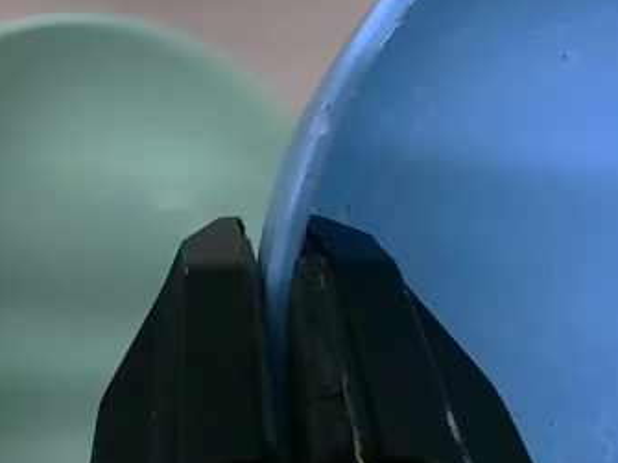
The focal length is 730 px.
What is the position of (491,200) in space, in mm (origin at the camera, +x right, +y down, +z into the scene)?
(30, -5, 126)

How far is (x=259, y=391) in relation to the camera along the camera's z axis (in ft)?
0.212

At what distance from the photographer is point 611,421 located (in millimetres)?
146

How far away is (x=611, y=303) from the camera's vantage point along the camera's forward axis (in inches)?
5.59

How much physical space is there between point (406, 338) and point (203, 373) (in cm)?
1.9

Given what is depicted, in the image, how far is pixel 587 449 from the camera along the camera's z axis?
0.144 m

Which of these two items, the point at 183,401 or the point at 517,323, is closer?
the point at 183,401

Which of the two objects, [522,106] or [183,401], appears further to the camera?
[522,106]

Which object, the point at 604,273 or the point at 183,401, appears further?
the point at 604,273

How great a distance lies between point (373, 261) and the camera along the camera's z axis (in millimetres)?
78

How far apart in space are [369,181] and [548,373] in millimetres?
53

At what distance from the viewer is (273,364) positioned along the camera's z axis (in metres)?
0.076

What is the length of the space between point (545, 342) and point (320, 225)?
7.1cm

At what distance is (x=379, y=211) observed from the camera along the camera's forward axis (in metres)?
0.115

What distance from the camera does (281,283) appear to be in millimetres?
78

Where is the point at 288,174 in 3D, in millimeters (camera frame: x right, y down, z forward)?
(-2, -6, 80)

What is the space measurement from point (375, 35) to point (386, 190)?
41mm

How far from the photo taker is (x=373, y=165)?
0.368 ft

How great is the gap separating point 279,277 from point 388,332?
0.53 inches

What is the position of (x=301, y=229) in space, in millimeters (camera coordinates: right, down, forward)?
(-1, 0, 78)
